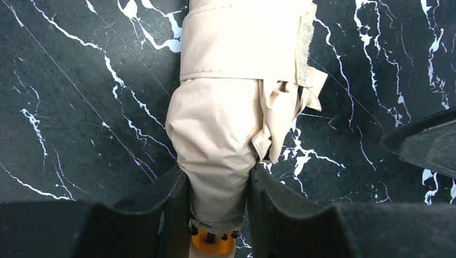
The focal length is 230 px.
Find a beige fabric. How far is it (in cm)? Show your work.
Location: (236, 105)
Edges: (171, 101), (291, 122)
Apparent size = sqrt((291 - 171)**2 + (122 - 101)**2) = 122 px
Physical size ~ 6.1 cm
Distance = focal length * physical size / apparent size = 230 * 6.1 / 122 = 11.5 cm
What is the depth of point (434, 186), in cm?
25.0
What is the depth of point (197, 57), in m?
0.108
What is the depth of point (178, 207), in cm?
8.9
